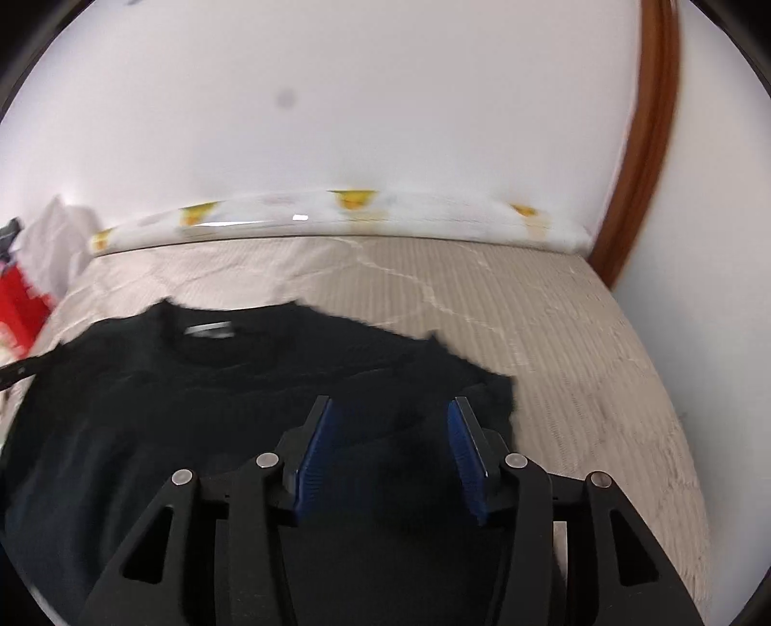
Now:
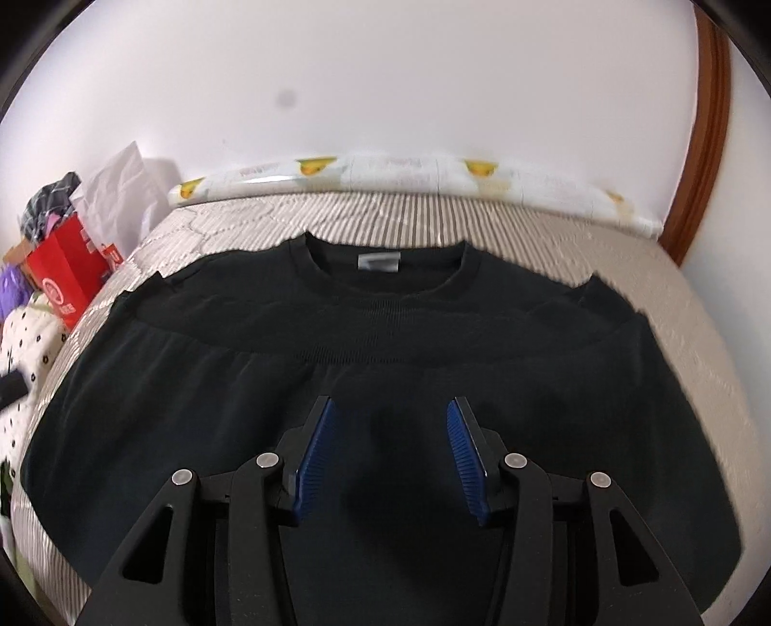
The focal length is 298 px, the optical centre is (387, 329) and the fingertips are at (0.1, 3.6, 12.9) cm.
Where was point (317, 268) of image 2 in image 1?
[161, 341]
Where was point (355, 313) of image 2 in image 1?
[176, 389]
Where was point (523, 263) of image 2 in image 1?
[364, 317]
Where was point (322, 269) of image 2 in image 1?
[166, 342]
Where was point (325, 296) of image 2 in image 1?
[163, 371]
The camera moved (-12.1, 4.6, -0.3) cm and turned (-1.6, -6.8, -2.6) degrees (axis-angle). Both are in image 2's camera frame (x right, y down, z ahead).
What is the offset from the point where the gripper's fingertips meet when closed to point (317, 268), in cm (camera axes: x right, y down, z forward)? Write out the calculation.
In image 1: (161, 341)
Lens distortion: too large to triangulate
Depth ≈ 24.5 cm
Right of the camera ≈ -5.9 cm
Down from the camera ≈ -5.2 cm
Offset = (right, down, depth) - fingertips = (-5.9, -5.2, 24.5) - (0.1, 3.6, 12.9) = (-6.0, -8.8, 11.6) cm
Would the fingertips close on that exact spot? no
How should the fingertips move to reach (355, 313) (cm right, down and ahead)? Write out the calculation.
In image 1: (176, 389)
Lens distortion: too large to triangulate
Depth ≈ 20.9 cm
Right of the camera = (x - centre x) × depth / focal length = (355 - 387) × 20.9 / 298 = -2.2 cm
Down from the camera = (y - centre y) × depth / focal length = (313 - 329) × 20.9 / 298 = -1.1 cm
Offset = (right, down, depth) - fingertips = (-2.2, -1.1, 20.9) - (0.1, 3.6, 12.9) = (-2.3, -4.7, 8.0) cm
Would the fingertips close on that exact spot? no
